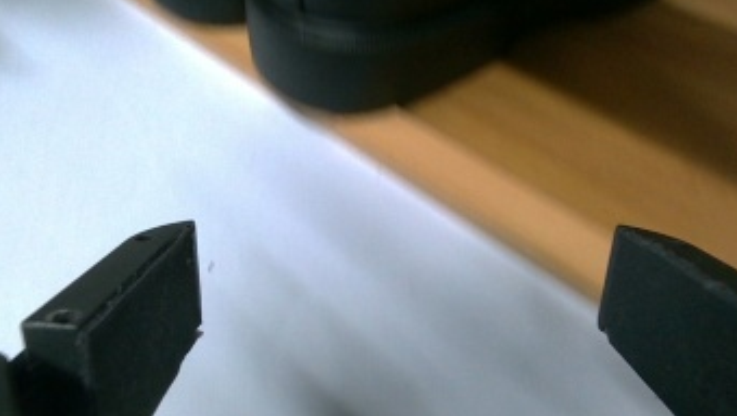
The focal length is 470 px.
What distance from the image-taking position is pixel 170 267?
78mm

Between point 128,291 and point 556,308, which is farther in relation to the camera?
point 556,308

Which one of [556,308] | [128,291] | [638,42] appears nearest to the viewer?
[128,291]

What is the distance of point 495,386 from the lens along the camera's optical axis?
5.28 inches

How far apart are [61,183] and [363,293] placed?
0.123m

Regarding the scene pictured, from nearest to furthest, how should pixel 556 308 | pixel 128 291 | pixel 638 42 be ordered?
pixel 128 291 < pixel 556 308 < pixel 638 42

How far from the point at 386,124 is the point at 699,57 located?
142 millimetres

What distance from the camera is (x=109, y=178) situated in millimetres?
175

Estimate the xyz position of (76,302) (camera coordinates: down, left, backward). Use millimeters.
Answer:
(13, 39, -62)

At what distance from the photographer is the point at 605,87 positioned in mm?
197

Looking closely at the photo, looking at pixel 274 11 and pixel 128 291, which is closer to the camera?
pixel 128 291

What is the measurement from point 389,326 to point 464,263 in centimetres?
3.3

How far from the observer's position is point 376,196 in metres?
0.170

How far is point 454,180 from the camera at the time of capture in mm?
164

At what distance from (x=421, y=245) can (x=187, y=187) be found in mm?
88

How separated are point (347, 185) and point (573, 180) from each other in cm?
8.1

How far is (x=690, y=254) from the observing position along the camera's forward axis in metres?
0.077

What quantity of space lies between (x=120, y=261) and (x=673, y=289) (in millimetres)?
87

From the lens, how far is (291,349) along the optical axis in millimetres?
140

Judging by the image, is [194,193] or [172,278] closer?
[172,278]

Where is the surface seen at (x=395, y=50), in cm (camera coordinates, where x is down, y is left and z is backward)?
(-5.4, -0.9, -16.3)

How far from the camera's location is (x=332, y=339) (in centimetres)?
14.2

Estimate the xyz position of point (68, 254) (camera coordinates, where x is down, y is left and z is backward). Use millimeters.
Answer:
(16, 103, -157)
